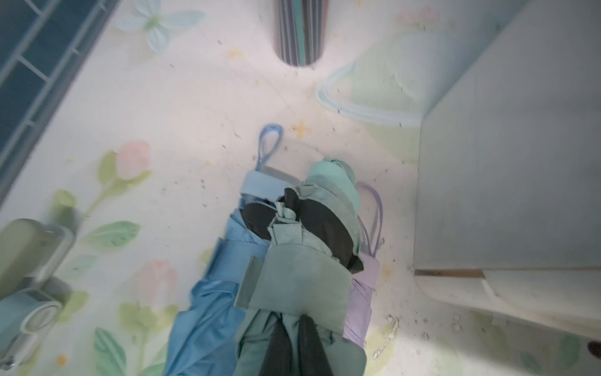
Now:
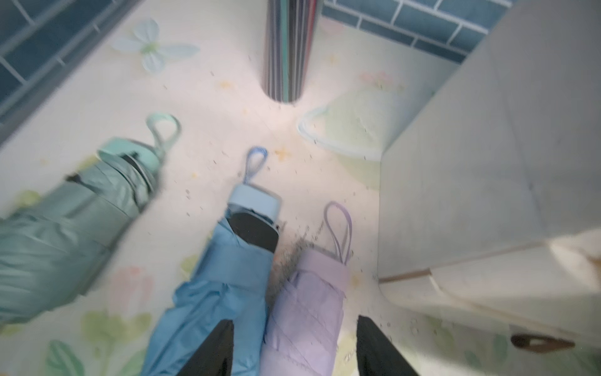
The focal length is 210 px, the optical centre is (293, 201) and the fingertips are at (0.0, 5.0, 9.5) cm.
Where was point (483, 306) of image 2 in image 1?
[557, 318]
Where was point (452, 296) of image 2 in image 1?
[513, 305]
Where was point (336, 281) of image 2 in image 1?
[363, 277]
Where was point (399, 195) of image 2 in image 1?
[444, 171]
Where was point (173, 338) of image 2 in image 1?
[187, 341]
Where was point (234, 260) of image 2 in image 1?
[248, 257]
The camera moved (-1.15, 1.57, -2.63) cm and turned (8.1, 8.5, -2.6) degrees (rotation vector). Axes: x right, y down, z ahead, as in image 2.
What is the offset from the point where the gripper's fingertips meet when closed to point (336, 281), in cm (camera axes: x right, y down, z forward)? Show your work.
In image 1: (363, 277)
Lens distortion: small
With the camera's turn undone = (363, 277) rotated by (-8.1, -8.5, 2.6) degrees = (329, 312)
Disparity in y = 312 - 281 = 31 px
Pixels from centre = 312 - 201 = 111 px
Depth = (focal length * move down - pixels from centre * move ahead) / disparity = (210 * 1.57 - 111 * (-2.63)) / 31 = (329.7 - (-291.93)) / 31 = 621.63 / 31 = 20.1 cm
Right of the camera ~ 4.1 cm
Down from the camera ~ 7.2 cm
From the fingertips = (right, down, depth) - fingertips = (4.1, 7.2, 20.1) - (0.0, 5.0, 9.5) = (4.1, 2.2, 10.6) cm
Between the fingers? no
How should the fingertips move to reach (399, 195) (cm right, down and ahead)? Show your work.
In image 1: (444, 171)
Lens distortion: small, but non-square pixels can throw off triangulation
Depth ~ 23.8 cm
Right of the camera = (x - centre x) * depth / focal length = (399 - 293) * 23.8 / 210 = 12.0 cm
Down from the camera = (y - centre y) * depth / focal length = (195 - 201) * 23.8 / 210 = -0.7 cm
From the fingertips = (right, down, depth) - fingertips = (12.0, -0.7, 23.8) - (0.0, 5.0, 9.5) = (12.0, -5.7, 14.3) cm
Between the fingers? no
